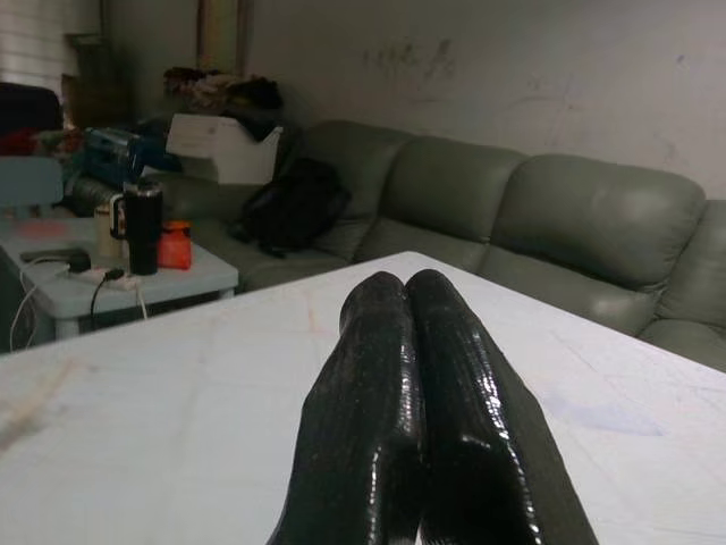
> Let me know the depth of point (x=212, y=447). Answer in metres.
Estimated at 0.34 m.
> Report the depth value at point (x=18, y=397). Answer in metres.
I'd say 0.35 m.
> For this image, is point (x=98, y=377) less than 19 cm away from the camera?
No
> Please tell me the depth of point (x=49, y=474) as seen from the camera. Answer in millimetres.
294 mm or so.
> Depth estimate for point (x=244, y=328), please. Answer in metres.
About 0.51 m from the camera.
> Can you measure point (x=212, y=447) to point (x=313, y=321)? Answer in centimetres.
23 cm or so.
